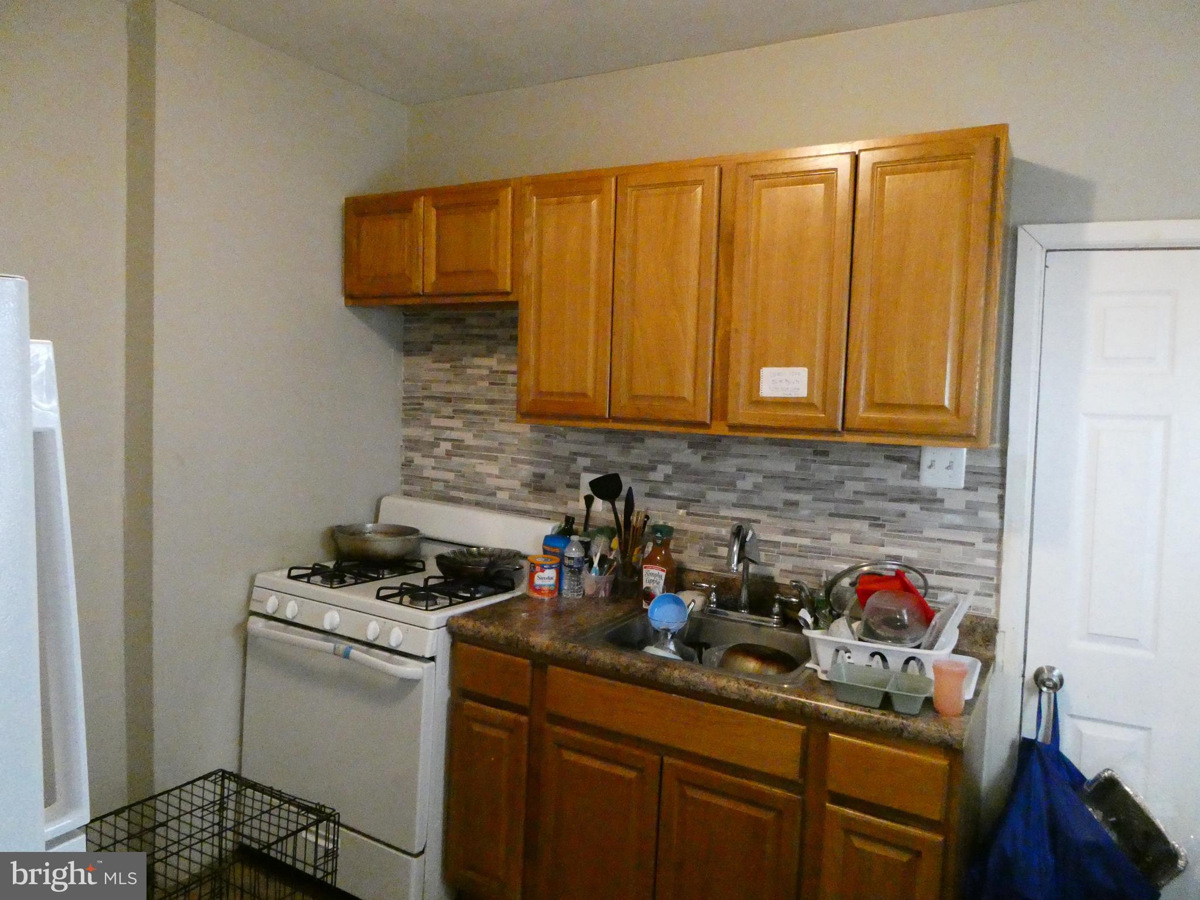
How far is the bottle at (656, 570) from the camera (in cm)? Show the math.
Opposite edges: (652, 525), (649, 603)
True span ≈ 25.0 cm
Apparent span = √((652 − 649)² + (603 − 525)²) = 78 px
Focal length ≈ 830 px
Distance = focal length × true span / apparent span = 830 × 25.0 / 78 = 266.0 cm
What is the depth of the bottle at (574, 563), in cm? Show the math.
Opposite edges: (576, 535), (571, 598)
True span ≈ 20.8 cm
Apparent span = √((576 − 571)² + (598 − 535)²) = 63 px
Distance = focal length × true span / apparent span = 830 × 20.8 / 63 = 274.0 cm
